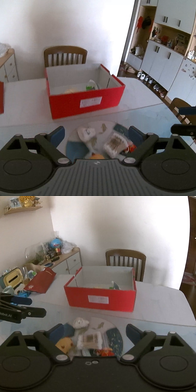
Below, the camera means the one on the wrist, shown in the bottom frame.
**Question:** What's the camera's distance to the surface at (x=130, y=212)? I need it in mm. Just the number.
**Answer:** 876

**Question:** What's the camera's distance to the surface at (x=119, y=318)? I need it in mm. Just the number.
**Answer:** 417

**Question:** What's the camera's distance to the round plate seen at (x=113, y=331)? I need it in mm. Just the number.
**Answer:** 368

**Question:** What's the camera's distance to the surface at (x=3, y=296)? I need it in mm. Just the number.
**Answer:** 179

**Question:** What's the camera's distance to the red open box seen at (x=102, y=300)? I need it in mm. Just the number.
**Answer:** 426

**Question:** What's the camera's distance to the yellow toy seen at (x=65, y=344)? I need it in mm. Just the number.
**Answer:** 293

